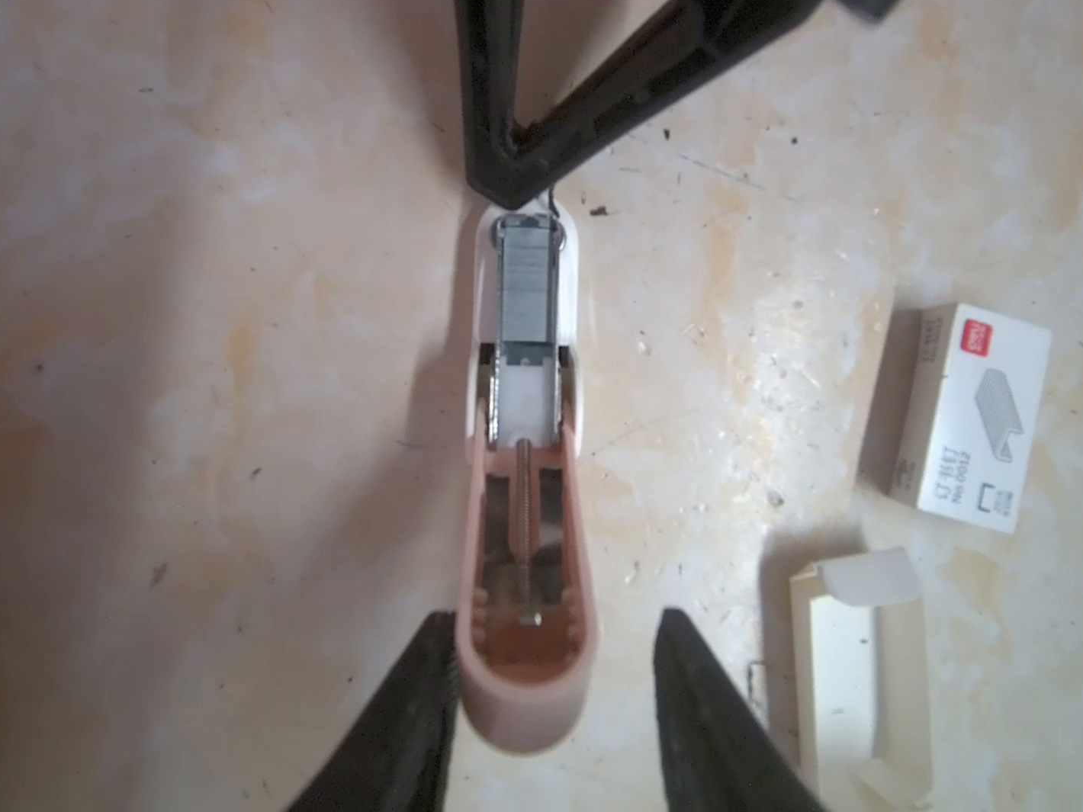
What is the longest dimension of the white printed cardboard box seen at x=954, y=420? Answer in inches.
2.1 in
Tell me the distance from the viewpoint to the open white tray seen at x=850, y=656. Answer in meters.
0.152 m
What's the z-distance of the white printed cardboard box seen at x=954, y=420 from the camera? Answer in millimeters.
140 mm
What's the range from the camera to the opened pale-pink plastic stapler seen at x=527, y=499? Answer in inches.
4.4 in
